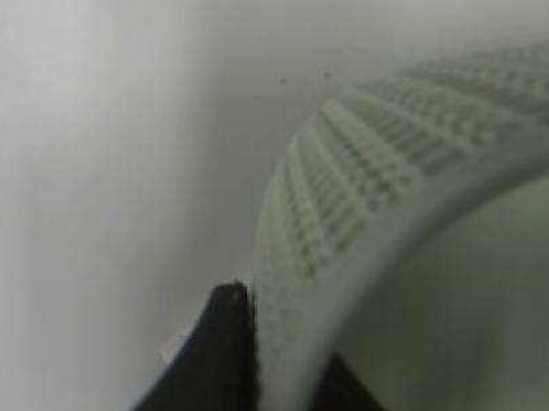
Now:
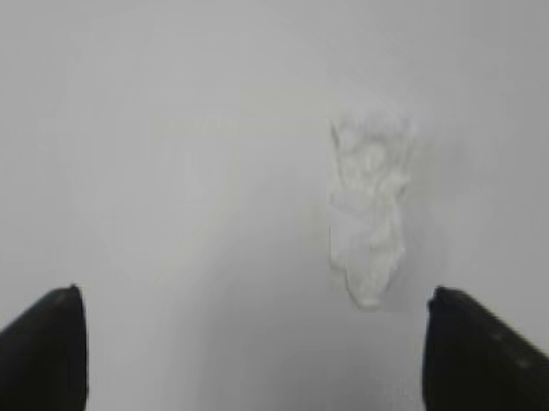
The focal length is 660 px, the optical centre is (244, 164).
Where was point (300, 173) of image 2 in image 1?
out of view
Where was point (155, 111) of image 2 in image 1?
out of view
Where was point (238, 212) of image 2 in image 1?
out of view
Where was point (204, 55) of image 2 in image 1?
out of view
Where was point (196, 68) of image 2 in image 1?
out of view
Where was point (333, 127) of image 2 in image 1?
out of view
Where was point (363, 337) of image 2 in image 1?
out of view
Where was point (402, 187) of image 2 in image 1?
out of view
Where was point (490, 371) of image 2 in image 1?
on the gripper
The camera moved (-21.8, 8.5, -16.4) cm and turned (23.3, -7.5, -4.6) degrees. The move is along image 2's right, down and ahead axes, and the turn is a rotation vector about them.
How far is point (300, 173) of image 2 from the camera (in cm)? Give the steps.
Match in image 1: out of view, so can't triangulate
Estimated depth ~ 35.2 cm
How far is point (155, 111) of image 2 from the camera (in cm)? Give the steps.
Match in image 1: out of view, so can't triangulate
Estimated depth ~ 36.0 cm
